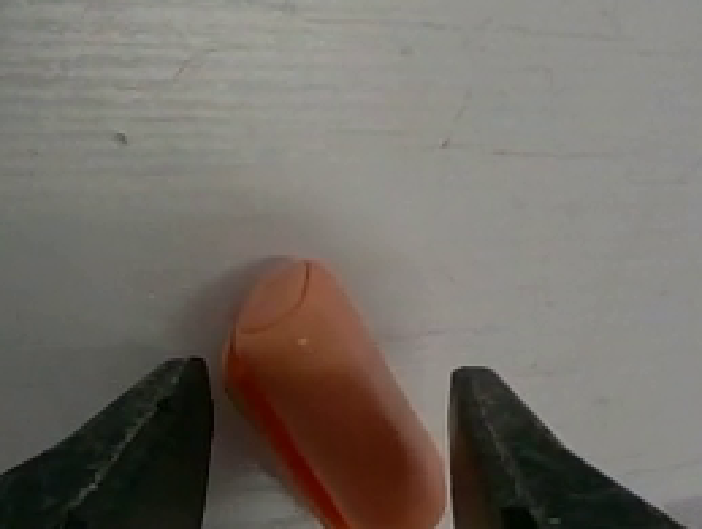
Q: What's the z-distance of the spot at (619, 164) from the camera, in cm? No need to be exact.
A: 18 cm
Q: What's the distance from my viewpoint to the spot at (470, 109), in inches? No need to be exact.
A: 7 in
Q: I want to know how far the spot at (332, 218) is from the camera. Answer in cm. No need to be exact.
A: 16 cm
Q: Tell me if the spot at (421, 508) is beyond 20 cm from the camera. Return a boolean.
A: false
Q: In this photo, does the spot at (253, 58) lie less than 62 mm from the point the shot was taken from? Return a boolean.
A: false
